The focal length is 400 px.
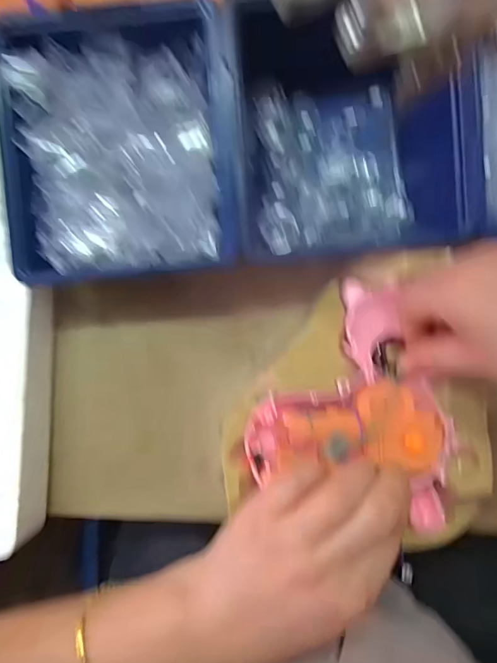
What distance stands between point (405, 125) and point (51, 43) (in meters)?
0.248

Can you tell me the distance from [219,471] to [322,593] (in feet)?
0.402

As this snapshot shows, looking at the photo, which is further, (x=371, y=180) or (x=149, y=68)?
(x=371, y=180)

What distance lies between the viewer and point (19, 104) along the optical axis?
24.7 cm

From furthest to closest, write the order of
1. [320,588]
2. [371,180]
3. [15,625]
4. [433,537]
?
[371,180] → [433,537] → [15,625] → [320,588]

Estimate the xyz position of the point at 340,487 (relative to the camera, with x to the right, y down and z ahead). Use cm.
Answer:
(4.1, 7.0, 18.6)

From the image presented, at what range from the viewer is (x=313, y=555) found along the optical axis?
18.0 cm

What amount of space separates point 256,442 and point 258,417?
0.015 m

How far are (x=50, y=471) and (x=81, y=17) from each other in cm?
30.1

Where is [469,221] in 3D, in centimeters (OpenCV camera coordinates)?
(13.5, -6.7, 24.5)

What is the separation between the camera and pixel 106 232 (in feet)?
0.851

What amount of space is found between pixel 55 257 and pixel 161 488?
0.569 feet

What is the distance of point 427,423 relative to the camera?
23.0 cm

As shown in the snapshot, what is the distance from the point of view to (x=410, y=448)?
228 mm

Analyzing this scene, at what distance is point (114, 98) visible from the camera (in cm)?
25.8

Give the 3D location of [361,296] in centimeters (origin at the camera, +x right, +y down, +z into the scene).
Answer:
(7.5, -2.3, 26.8)

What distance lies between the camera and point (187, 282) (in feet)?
1.001

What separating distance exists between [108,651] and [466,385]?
240 millimetres

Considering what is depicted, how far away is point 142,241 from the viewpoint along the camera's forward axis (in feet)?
0.873

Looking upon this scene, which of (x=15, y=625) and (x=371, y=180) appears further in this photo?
(x=371, y=180)

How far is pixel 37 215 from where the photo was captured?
0.820 feet

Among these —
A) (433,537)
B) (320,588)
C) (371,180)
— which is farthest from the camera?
(371,180)

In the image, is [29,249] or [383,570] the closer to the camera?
[383,570]
